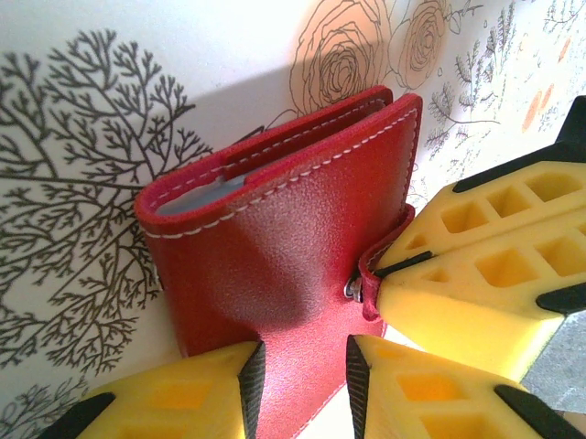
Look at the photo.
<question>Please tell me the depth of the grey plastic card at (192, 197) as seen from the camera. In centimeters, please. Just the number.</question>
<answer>6.6</answer>
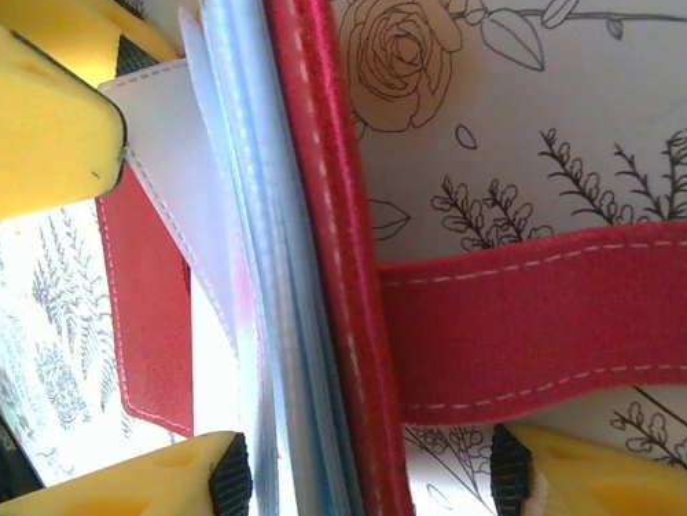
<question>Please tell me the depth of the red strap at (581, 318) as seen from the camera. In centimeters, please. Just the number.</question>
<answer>7.3</answer>
